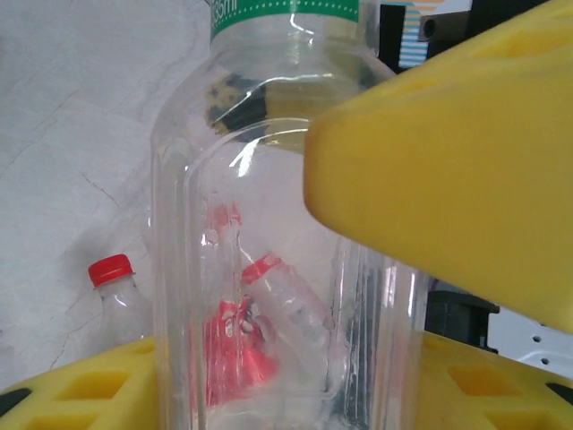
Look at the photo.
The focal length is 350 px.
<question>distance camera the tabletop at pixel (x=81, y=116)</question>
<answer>0.325 metres</answer>
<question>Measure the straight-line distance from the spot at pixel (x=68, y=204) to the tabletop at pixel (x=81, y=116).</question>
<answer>0.088 metres</answer>
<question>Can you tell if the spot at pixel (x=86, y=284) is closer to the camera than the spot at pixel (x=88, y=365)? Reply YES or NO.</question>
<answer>NO</answer>
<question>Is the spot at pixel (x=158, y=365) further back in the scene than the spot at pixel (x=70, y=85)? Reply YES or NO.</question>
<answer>NO</answer>
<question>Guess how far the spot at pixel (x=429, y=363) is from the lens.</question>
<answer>0.070 metres</answer>
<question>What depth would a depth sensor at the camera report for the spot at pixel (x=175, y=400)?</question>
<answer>0.068 metres</answer>
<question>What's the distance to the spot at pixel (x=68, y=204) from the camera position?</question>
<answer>0.297 metres</answer>
